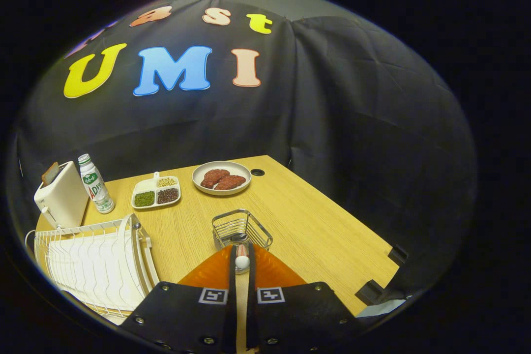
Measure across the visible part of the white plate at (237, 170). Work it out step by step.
True size ≈ 19.1 cm
Edge pixels: (192, 178), (250, 178)
Apparent size = 250 - 192 = 58 px
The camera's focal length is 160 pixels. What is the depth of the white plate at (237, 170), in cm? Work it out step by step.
Depth = focal length * true size / apparent size = 160 * 19.1 / 58 = 52.7 cm
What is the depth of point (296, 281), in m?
0.08
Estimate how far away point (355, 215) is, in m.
0.73
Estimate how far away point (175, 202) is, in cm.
41.5
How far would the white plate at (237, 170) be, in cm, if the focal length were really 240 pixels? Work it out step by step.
Depth = focal length * true size / apparent size = 240 * 19.1 / 58 = 79.0 cm
